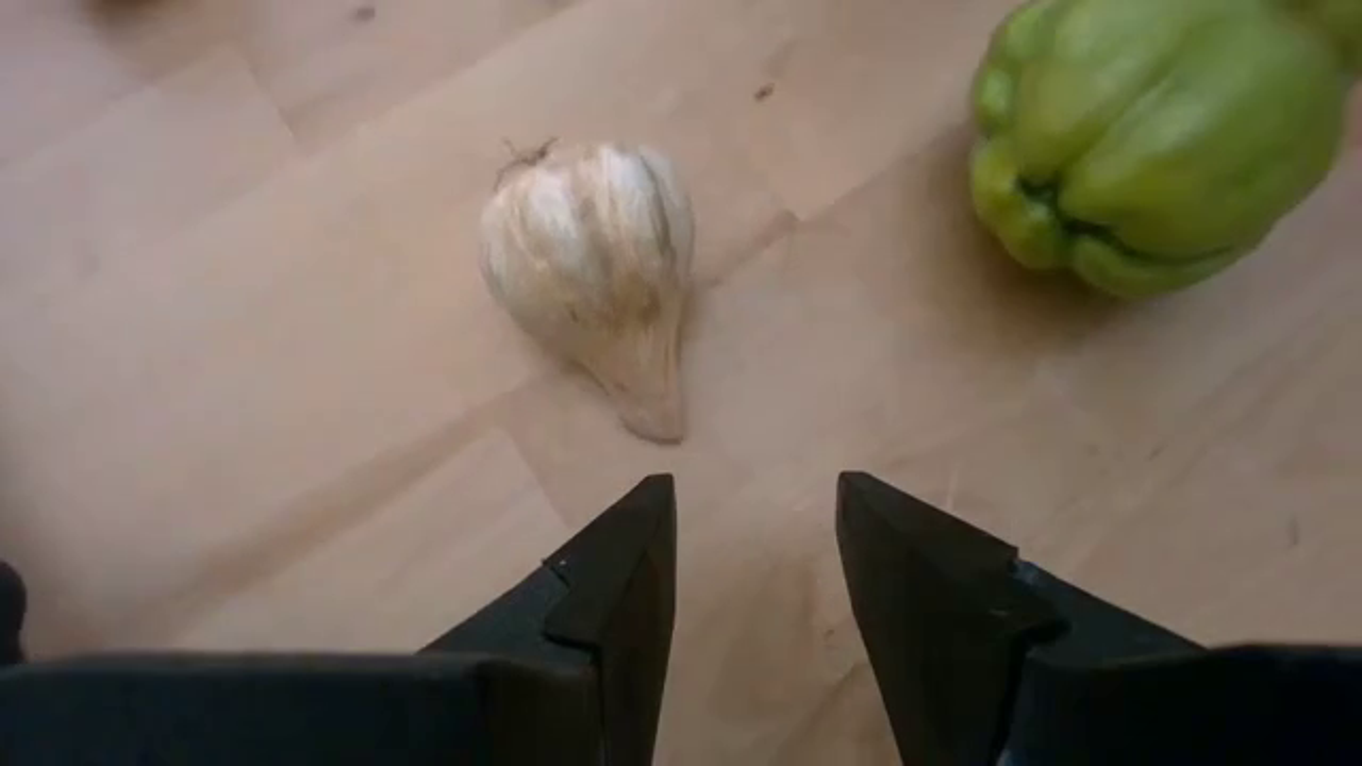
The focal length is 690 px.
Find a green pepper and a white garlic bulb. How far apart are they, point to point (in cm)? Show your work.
Green pepper: pixel (1141, 139), depth: about 12.4 cm
White garlic bulb: pixel (592, 269), depth: about 13.6 cm
Difference across the image: about 10.4 cm
Depth difference = 13.6 - 12.4 = 1.2 cm
Distance = sqrt(difference across the image^2 + depth difference^2) = sqrt(10.4^2 + 1.2^2) = 10.5 cm
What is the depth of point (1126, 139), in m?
0.125
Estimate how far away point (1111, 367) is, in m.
0.169
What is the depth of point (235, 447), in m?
0.166
